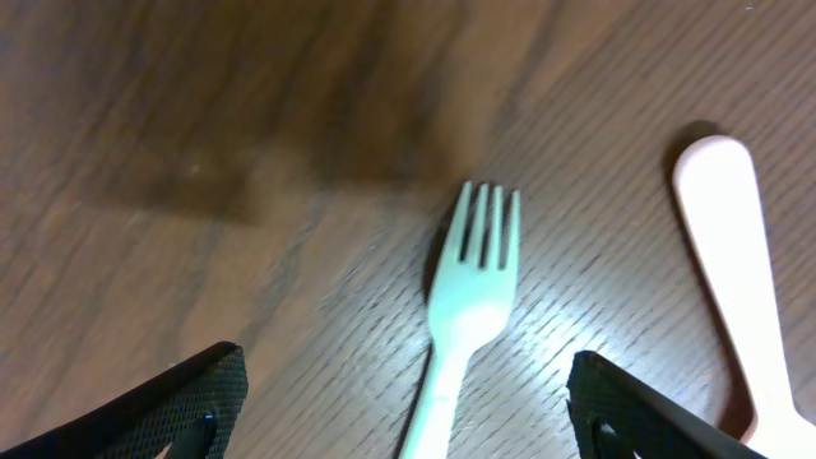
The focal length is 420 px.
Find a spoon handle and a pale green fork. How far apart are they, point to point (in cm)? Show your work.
Spoon handle: at (715, 177), depth ≈ 12.4 cm
Pale green fork: at (472, 298), depth ≈ 12.4 cm
Difference across the image ≈ 8.2 cm
Depth difference = 12.4 − 12.4 = 0.0 cm
Distance = √(difference across the image² + depth difference²) = √(8.2² + 0.0²) = 8.2 cm
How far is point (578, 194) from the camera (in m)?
0.128
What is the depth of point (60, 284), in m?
0.131
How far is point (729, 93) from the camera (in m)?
0.121
